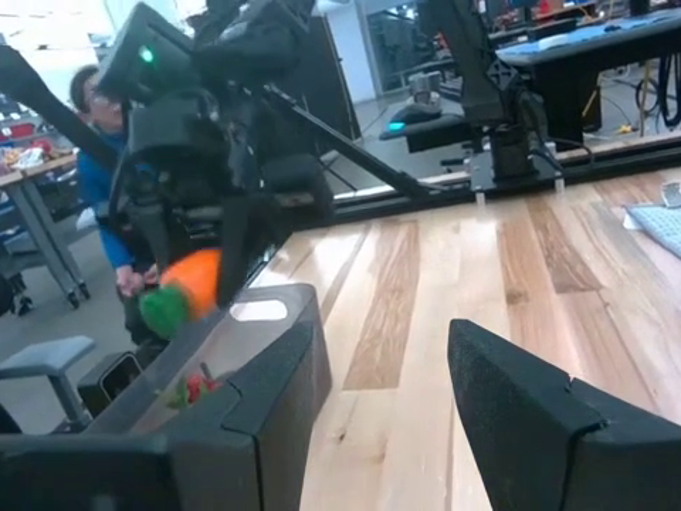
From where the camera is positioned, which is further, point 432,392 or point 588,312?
point 588,312

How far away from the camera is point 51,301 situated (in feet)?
11.59

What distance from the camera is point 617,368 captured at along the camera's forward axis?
31.1 centimetres

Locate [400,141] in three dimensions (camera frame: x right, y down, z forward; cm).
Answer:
(14.0, -26.4, 107.1)

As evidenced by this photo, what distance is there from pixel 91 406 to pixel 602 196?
60.3 cm

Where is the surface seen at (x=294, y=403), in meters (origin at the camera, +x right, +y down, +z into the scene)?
(-0.008, 0.027, 0.082)

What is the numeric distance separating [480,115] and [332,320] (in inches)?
14.09

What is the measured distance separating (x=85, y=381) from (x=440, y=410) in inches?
11.22

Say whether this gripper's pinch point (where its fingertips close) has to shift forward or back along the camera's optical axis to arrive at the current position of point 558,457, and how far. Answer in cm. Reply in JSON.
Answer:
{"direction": "back", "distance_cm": 4.5}

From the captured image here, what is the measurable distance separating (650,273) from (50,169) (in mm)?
3440

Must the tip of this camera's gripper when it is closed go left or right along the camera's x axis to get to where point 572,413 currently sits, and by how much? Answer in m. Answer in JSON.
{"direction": "right", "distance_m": 0.022}

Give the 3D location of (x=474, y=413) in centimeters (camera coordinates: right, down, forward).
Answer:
(2.7, 3.2, 9.3)

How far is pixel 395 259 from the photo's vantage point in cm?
56.8

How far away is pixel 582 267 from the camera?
43.8cm

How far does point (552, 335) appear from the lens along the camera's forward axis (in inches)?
14.15

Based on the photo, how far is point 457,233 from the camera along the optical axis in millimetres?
591

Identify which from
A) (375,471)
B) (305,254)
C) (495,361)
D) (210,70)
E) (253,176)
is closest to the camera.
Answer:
(495,361)

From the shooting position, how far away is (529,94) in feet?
2.02

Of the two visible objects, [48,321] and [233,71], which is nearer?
[233,71]

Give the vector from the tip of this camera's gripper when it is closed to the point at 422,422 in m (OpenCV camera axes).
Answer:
(0.046, 0.095, 0.205)

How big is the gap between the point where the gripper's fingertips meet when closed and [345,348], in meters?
0.32

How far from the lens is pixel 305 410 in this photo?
0.307ft

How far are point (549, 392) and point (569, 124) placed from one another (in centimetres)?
108.1

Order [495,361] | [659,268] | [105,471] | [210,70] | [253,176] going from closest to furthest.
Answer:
[105,471]
[495,361]
[253,176]
[210,70]
[659,268]

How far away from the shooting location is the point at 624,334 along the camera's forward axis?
0.34m

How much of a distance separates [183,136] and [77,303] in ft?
11.67

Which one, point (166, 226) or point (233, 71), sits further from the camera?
point (233, 71)
